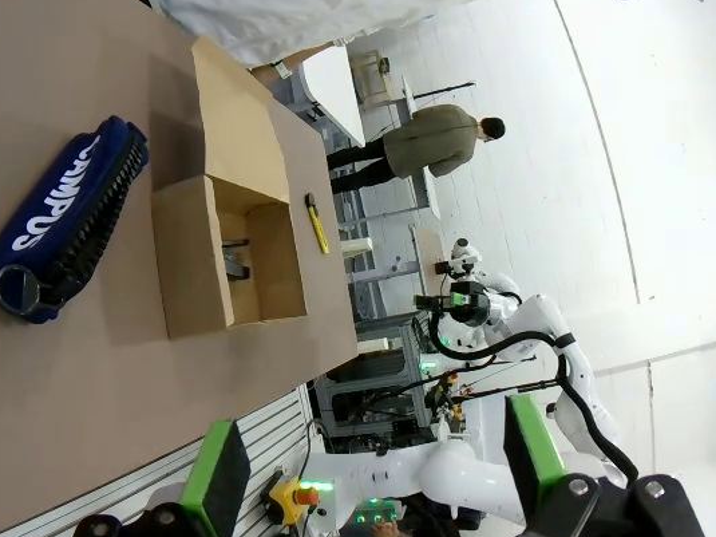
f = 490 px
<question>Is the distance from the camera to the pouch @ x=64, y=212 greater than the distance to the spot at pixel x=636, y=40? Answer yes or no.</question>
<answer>no</answer>
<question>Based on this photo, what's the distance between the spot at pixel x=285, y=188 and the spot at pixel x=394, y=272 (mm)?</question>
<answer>The distance separating the spot at pixel x=285, y=188 and the spot at pixel x=394, y=272 is roughly 2057 mm.</answer>
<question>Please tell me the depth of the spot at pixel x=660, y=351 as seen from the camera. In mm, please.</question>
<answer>The range from the camera to the spot at pixel x=660, y=351 is 3572 mm.</answer>
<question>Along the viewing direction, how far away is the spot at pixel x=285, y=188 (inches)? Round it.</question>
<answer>In camera coordinates, the spot at pixel x=285, y=188 has a depth of 30 in.</answer>
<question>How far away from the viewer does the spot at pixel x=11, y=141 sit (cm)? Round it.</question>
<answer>The estimated depth of the spot at pixel x=11, y=141 from the camera is 35 cm.</answer>
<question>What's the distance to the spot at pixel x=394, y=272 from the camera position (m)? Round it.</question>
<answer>The spot at pixel x=394, y=272 lies at roughly 2.78 m from the camera.</answer>
